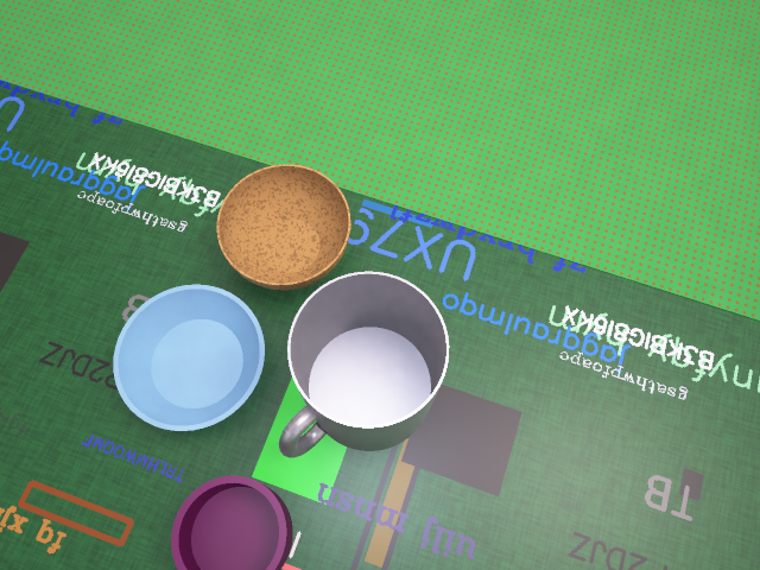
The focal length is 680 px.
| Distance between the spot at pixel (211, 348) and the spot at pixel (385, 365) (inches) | 4.8 |
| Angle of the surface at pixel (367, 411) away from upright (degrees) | 90 |
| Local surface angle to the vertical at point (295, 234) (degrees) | 90 |
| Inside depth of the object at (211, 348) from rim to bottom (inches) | 0.8 |
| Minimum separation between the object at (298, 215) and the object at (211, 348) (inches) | 0.5 |
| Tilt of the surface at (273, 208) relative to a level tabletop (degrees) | 42 |
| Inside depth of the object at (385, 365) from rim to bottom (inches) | 3.9 |
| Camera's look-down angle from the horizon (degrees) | 69 |
